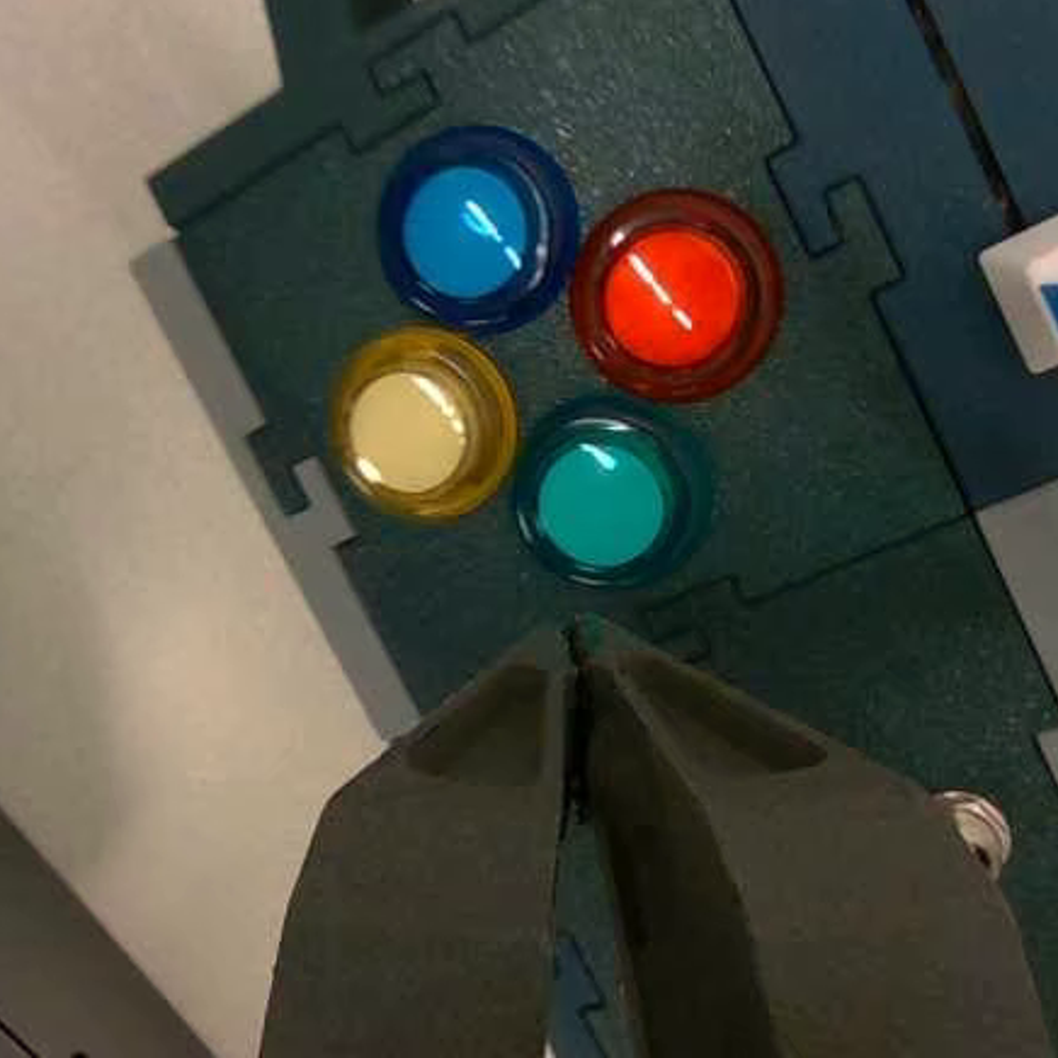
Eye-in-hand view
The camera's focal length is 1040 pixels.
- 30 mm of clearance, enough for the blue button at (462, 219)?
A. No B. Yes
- B
